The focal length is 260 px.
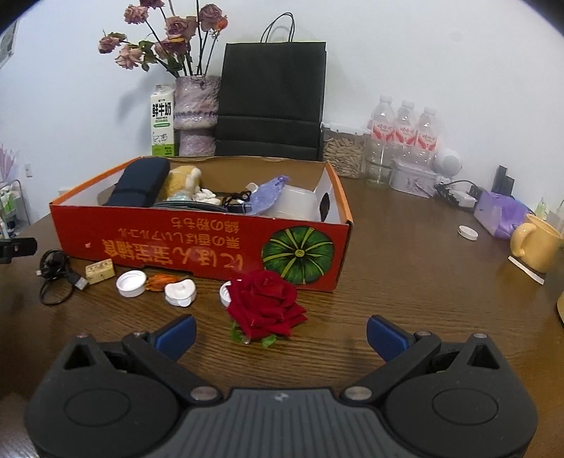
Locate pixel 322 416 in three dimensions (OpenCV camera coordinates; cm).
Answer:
(0.9, 3.5, 4.8)

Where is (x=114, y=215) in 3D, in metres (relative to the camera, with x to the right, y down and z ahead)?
(-0.157, -0.036, 0.206)

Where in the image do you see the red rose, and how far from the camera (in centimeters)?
(265, 305), 18.2 centimeters

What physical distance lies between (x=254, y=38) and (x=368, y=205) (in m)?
0.560

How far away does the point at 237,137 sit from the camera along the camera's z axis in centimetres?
59.6

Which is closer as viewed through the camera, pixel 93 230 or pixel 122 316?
pixel 122 316

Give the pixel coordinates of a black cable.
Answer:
(56, 275)

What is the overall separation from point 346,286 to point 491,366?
0.189 meters

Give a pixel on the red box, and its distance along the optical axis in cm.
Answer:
[197, 243], 21.6 cm

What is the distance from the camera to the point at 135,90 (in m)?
0.663

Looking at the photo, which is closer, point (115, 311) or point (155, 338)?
point (155, 338)

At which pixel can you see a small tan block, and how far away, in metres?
(99, 271), 0.217 metres

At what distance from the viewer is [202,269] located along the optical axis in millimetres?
232

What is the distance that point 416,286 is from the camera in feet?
0.833

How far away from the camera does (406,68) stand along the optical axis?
1.655 feet

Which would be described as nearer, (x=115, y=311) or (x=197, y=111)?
(x=115, y=311)

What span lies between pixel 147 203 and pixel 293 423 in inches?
11.76

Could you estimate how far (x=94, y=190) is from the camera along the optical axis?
0.940 feet

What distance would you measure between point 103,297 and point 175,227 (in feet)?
0.333

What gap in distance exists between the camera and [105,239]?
0.733ft

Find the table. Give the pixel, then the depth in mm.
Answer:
(405,275), 271 mm

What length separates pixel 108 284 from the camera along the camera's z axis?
220 millimetres

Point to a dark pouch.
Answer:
[139, 183]
